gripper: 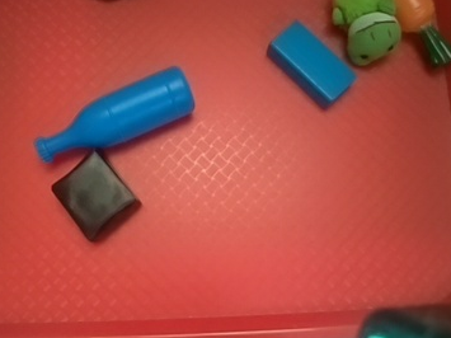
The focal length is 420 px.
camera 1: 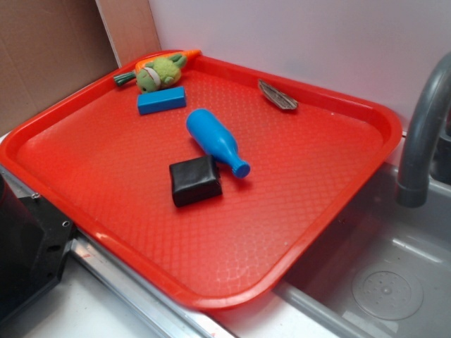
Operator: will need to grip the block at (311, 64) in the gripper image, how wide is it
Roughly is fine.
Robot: 3 cm
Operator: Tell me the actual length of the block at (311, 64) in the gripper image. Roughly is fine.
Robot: 6 cm
